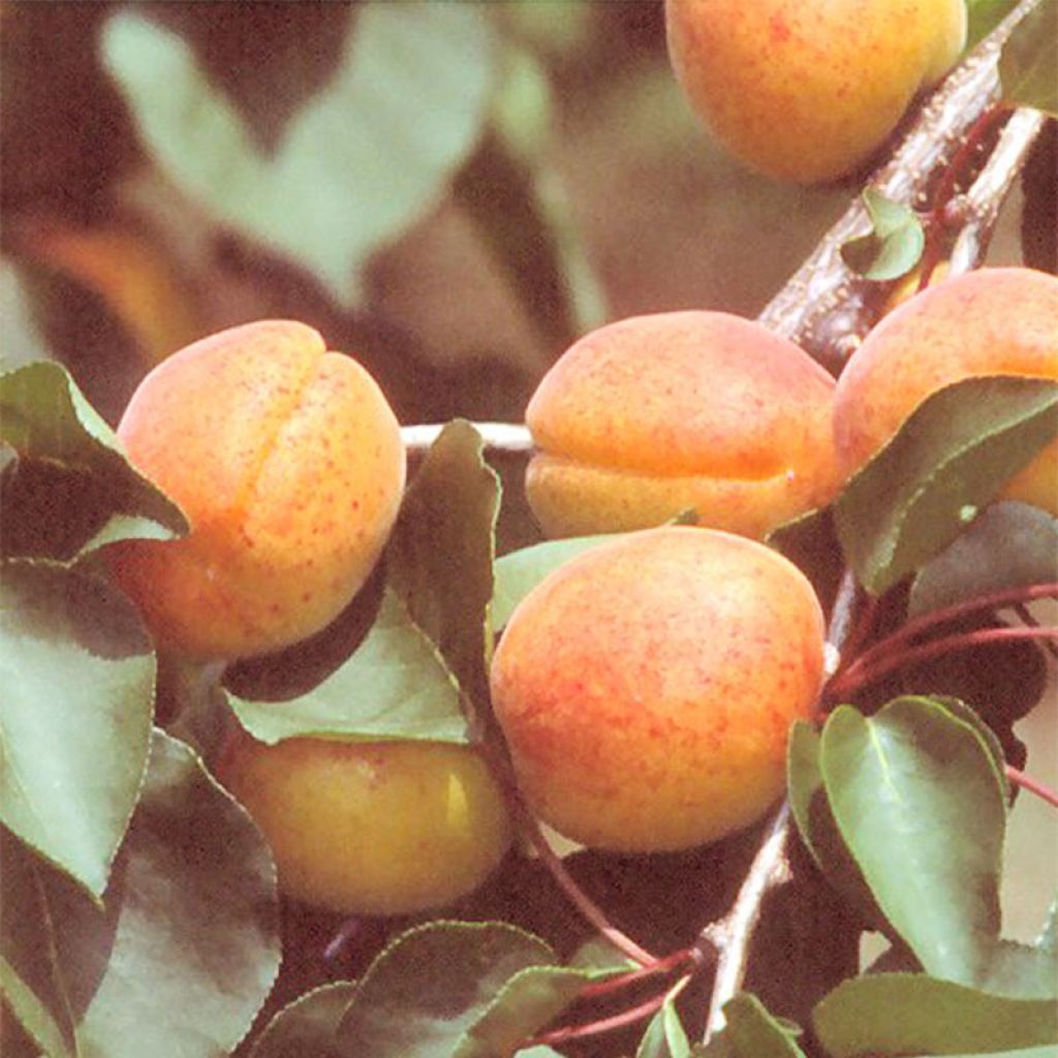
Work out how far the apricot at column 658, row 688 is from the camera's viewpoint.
455mm.

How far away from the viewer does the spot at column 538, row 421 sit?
517mm.

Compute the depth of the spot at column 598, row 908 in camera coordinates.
481mm.

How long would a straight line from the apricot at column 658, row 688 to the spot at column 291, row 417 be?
69mm.

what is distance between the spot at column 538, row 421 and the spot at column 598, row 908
81mm.

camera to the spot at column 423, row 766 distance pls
477mm.

